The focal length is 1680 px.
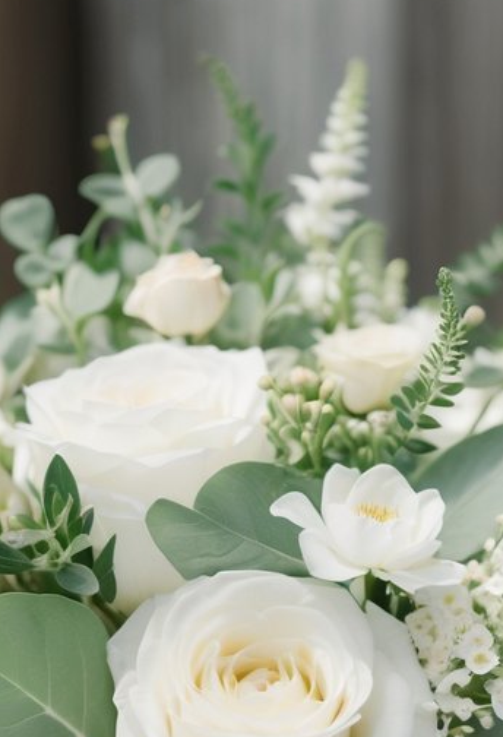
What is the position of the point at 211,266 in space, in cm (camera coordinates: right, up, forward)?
(-2, 4, 75)

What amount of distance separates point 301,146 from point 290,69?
71 mm

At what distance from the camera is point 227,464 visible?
677 mm

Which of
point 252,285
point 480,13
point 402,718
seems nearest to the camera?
point 402,718

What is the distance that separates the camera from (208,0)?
1.62 m

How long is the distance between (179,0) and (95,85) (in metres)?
0.15

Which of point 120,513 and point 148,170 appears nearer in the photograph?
point 120,513

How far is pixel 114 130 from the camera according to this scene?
2.72 ft

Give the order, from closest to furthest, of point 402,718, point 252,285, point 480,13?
point 402,718 → point 252,285 → point 480,13

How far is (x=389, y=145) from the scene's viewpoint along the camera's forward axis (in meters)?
1.58

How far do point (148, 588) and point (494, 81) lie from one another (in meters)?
0.95

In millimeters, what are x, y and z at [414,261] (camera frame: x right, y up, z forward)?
(152, 99, 1588)

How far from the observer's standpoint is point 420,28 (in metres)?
1.56

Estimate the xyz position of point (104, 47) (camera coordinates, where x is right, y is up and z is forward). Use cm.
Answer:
(-15, 32, 171)

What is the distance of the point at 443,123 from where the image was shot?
1567 mm

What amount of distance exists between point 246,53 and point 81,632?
103cm

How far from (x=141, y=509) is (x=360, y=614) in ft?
0.32

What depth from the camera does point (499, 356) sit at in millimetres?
841

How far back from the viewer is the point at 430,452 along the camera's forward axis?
726 millimetres

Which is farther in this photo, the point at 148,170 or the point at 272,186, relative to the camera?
the point at 272,186

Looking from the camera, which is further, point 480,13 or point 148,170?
point 480,13

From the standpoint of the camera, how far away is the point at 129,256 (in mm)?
808

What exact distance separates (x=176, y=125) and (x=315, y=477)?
40.6 inches
